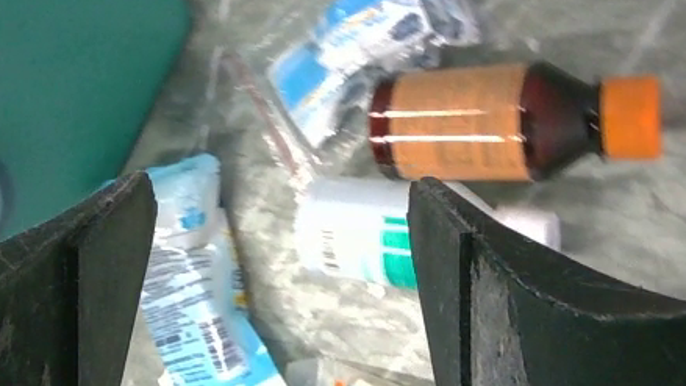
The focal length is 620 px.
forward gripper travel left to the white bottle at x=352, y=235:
3.5 cm.
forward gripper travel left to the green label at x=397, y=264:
2.2 cm.
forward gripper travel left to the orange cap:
4.6 cm.
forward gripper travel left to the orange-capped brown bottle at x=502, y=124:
4.9 cm.
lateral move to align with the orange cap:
10.8 cm to the right.
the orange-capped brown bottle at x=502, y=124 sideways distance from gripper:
7.1 cm to the right.
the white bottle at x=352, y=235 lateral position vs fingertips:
2.2 cm to the right.
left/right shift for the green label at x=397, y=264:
3.9 cm to the right.
